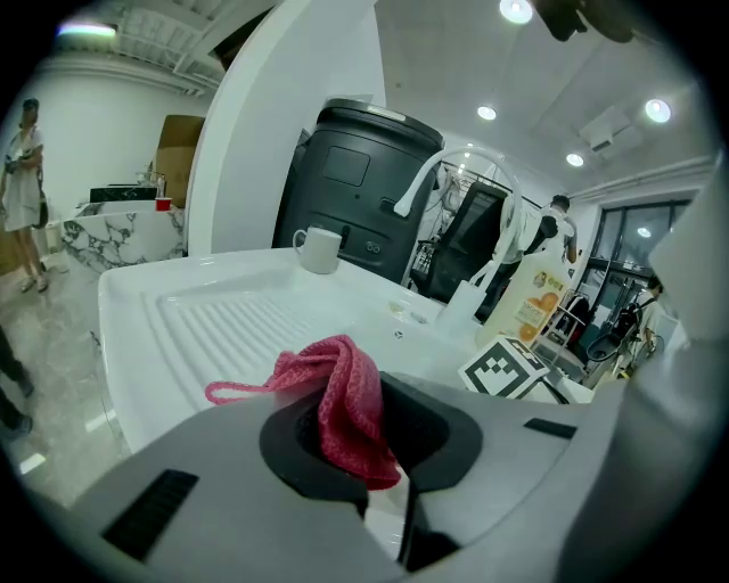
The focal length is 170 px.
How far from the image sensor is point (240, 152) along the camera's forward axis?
333 mm

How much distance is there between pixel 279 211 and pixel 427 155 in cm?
62.5

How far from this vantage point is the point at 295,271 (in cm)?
38.7

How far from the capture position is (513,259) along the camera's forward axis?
59.3 centimetres

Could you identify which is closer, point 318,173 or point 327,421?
point 327,421

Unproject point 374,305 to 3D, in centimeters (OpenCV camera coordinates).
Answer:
(1.8, 3.2, 36.1)

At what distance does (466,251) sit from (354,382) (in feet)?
3.039

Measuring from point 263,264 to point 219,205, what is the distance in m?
0.265

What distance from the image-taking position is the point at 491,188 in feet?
1.916

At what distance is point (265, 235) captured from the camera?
1.856ft

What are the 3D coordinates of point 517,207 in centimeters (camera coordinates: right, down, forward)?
(28.1, -15.4, 23.9)

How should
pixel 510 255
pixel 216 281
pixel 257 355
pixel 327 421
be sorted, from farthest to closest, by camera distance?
pixel 510 255, pixel 216 281, pixel 257 355, pixel 327 421

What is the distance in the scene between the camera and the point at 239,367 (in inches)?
6.03

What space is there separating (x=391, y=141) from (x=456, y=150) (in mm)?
391

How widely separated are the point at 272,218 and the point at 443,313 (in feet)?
2.066

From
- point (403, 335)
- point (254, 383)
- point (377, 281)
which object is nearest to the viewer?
point (254, 383)

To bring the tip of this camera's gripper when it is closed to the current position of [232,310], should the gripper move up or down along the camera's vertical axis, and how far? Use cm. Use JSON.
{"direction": "up", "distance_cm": 2.4}

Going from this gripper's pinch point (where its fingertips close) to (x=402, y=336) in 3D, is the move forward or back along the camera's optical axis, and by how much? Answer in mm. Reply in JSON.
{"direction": "forward", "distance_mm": 234}

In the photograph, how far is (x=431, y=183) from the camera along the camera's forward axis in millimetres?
610

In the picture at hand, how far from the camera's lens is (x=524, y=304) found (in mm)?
257

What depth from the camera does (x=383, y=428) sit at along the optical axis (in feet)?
0.271

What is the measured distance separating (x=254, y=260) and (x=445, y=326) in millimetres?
423

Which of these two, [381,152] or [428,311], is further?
[381,152]

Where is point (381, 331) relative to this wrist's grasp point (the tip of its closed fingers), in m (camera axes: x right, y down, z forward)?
(0.024, 0.033, 0.245)

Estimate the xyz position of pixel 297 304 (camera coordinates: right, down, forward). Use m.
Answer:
(-0.137, 0.028, 0.335)

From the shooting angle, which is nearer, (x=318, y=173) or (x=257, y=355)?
(x=257, y=355)

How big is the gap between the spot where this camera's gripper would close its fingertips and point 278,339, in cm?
17.5
